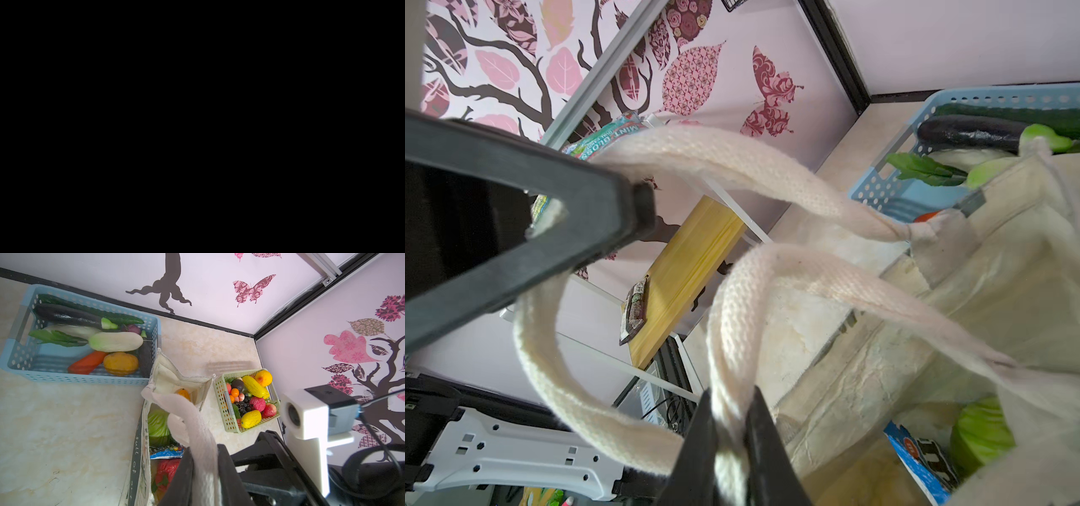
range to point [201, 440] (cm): 8.4
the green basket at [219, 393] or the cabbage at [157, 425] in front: cabbage
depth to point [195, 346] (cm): 61.5
